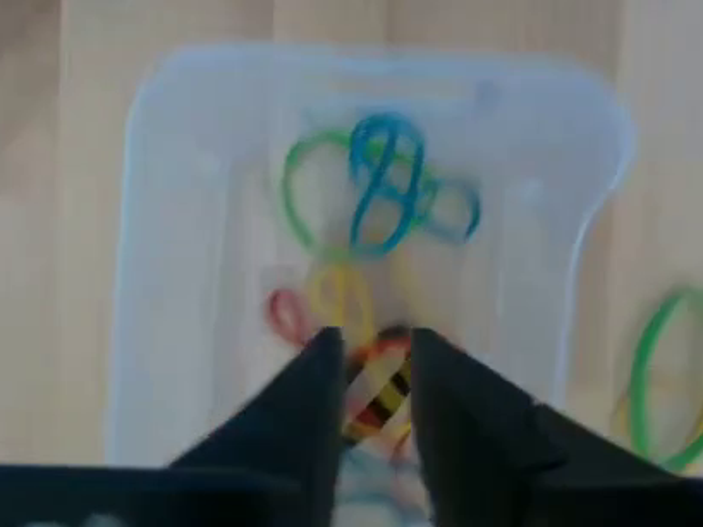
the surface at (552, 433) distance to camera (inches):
3
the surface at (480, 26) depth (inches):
9
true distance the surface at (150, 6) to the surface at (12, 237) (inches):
5
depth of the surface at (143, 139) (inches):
9
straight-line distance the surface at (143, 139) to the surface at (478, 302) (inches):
6
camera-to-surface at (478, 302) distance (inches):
9
